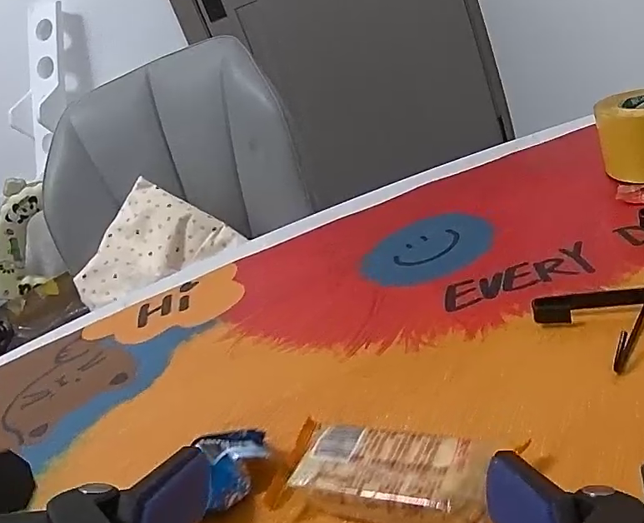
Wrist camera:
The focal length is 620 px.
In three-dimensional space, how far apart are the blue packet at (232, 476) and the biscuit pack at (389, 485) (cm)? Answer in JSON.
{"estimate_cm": 7.8}
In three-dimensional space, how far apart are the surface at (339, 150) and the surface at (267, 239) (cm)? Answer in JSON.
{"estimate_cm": 145.2}
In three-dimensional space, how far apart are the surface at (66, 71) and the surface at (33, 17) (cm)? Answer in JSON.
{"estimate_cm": 20.3}
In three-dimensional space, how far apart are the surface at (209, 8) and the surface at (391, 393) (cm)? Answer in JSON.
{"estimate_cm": 168.5}
